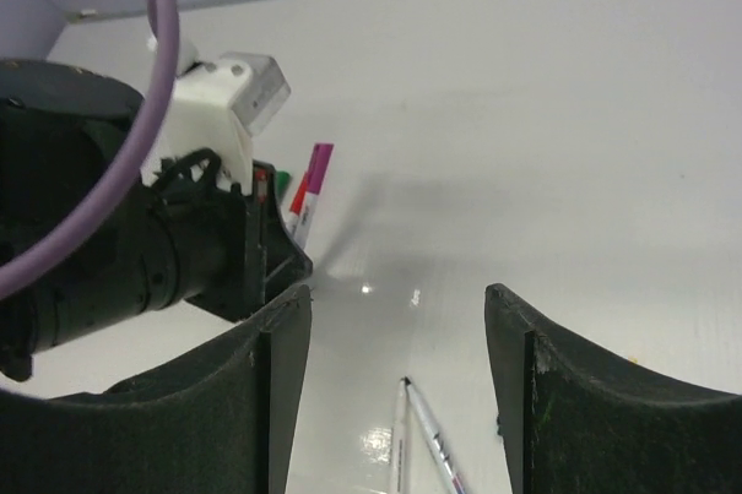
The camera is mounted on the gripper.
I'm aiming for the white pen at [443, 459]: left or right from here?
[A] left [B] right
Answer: [B]
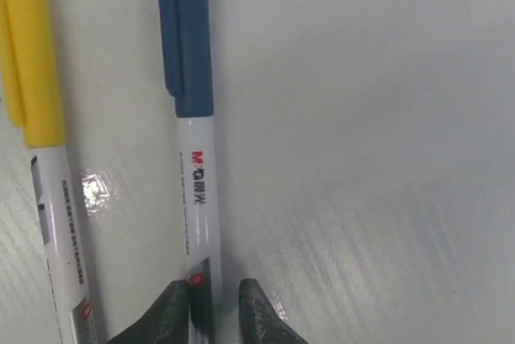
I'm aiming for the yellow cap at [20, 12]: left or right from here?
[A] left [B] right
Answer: [A]
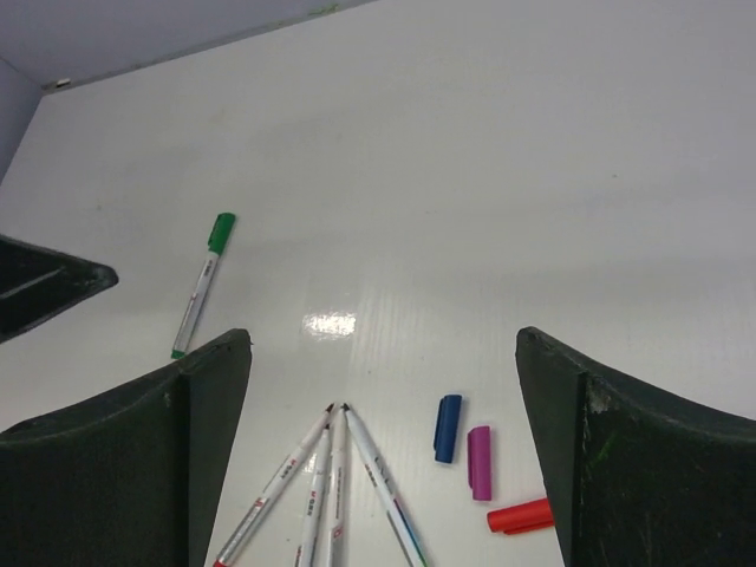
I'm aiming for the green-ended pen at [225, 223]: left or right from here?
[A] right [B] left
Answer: [B]
